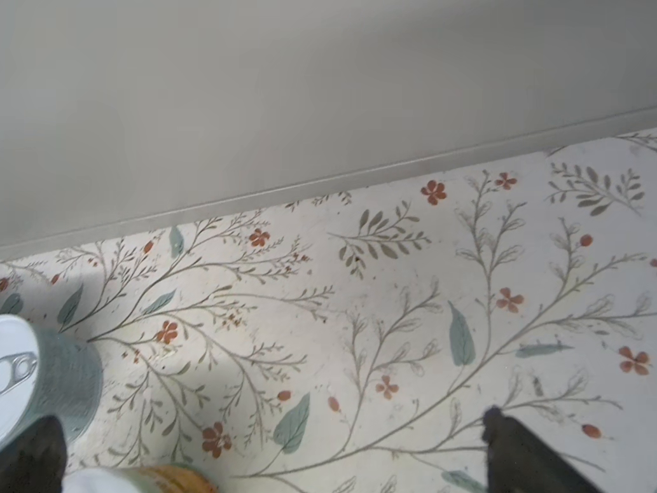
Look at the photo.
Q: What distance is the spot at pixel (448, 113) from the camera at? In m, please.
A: 0.258
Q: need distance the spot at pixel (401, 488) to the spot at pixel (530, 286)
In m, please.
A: 0.131
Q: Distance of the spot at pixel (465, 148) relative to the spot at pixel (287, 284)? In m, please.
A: 0.148
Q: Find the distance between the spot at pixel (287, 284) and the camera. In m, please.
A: 0.299
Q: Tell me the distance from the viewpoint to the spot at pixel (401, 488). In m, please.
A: 0.251
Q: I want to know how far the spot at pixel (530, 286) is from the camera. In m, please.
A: 0.275
